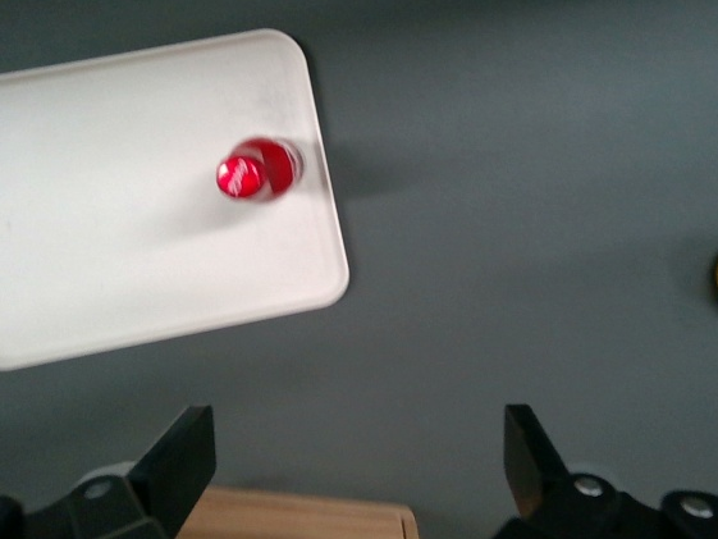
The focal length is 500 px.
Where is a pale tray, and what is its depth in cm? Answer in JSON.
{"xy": [96, 232], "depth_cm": 47.0}
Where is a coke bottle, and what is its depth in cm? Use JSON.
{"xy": [257, 170], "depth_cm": 30.4}
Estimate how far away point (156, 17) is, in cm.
43.7
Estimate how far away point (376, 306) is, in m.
0.515
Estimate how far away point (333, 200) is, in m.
0.484
